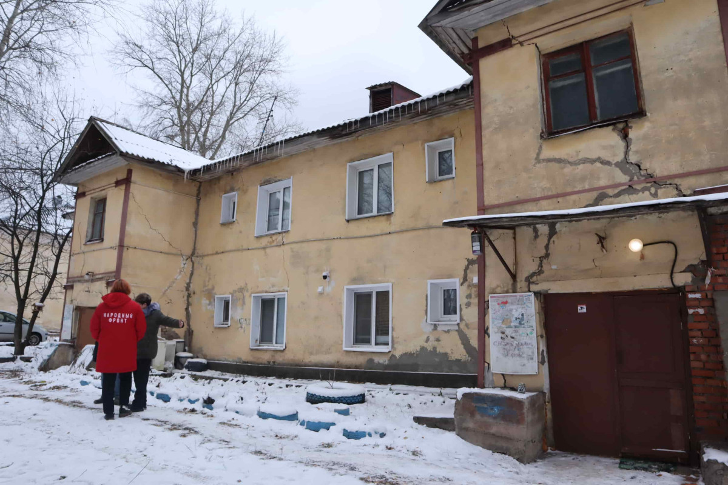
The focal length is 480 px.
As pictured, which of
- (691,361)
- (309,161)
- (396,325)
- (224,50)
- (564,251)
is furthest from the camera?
(224,50)

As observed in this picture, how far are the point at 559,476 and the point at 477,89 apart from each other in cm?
501

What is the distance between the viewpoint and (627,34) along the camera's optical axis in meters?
5.96

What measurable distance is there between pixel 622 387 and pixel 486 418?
5.29 feet

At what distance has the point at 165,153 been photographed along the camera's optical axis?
1381cm

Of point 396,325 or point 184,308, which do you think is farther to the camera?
point 184,308

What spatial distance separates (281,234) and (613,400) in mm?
7578

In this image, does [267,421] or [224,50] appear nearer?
[267,421]

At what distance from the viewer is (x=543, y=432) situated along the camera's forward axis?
19.1ft

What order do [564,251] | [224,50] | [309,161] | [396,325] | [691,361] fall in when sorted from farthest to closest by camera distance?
[224,50] > [309,161] > [396,325] > [564,251] > [691,361]

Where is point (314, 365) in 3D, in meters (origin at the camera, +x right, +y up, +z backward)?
(-1.01, -2.51, -9.88)

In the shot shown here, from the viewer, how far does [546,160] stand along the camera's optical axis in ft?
20.1

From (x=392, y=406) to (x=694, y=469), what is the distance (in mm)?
3773

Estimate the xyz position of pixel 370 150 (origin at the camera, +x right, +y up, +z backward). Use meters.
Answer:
(0.14, 1.89, -9.96)

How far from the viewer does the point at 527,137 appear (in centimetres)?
632

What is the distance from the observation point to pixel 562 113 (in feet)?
20.7

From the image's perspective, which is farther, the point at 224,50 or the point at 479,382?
the point at 224,50

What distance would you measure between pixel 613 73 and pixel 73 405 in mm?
8699

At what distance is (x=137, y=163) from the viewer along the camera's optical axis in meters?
12.4

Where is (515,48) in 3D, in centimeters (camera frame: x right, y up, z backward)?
(208, 265, -662)

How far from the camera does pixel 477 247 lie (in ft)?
20.2

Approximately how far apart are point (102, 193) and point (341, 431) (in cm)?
1070

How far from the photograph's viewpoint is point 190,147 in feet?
73.7
